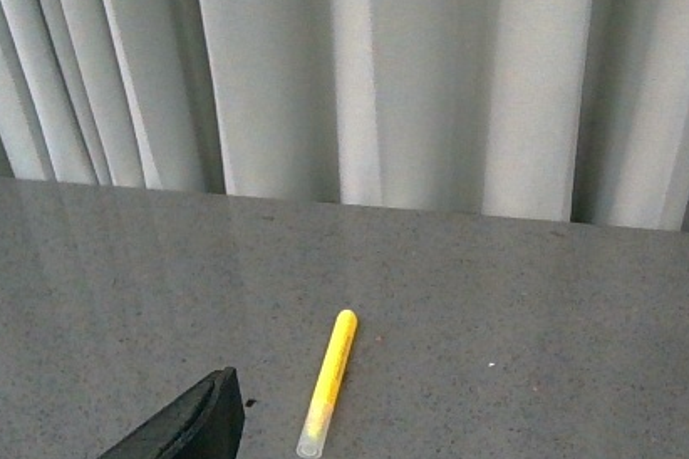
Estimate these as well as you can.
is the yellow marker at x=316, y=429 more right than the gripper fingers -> no
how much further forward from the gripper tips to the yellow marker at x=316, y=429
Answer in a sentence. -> Moving straight along its axis, the tool tip reaches the level of the yellow marker at x=316, y=429 after 0.225 metres.
